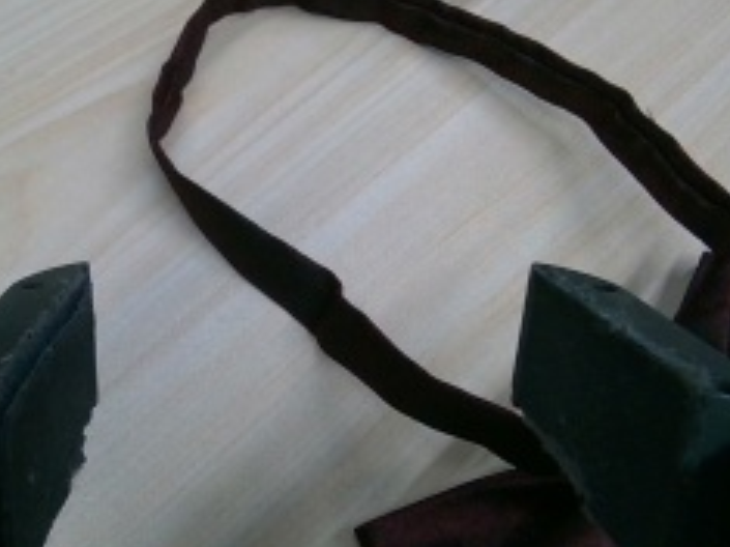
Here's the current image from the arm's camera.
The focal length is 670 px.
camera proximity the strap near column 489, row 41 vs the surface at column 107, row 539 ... the surface at column 107, row 539
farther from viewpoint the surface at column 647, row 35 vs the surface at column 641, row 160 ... the surface at column 647, row 35
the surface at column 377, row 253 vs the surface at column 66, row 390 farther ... the surface at column 377, row 253
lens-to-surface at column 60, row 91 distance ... 180 mm
